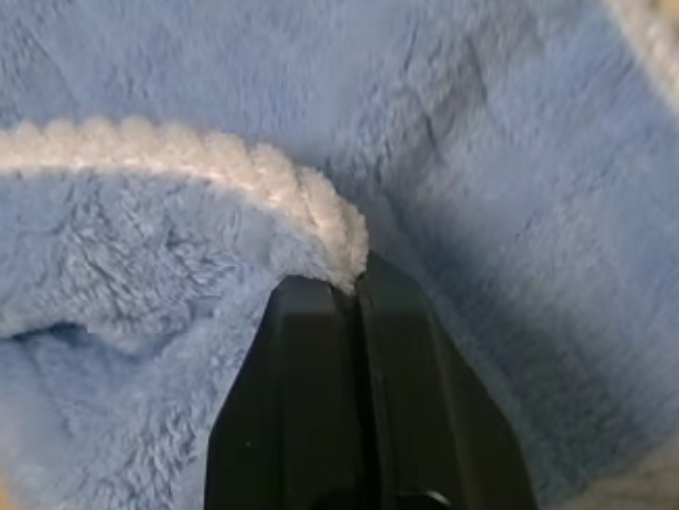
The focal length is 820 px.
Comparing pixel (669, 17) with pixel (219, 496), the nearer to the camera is pixel (219, 496).
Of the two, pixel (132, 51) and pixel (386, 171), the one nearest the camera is pixel (386, 171).
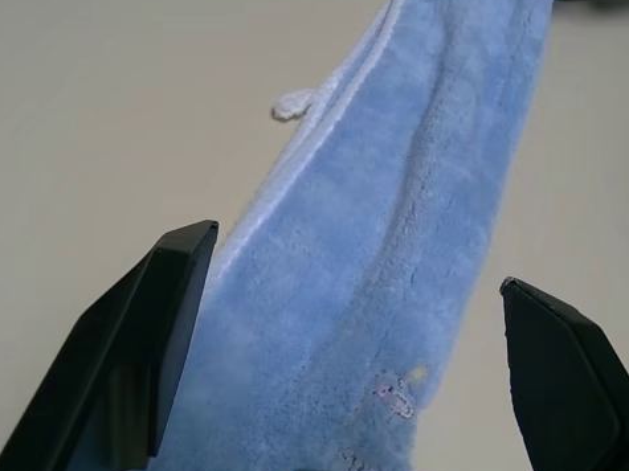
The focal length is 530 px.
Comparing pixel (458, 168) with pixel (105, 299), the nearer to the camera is pixel (105, 299).
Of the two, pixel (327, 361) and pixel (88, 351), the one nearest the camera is pixel (88, 351).
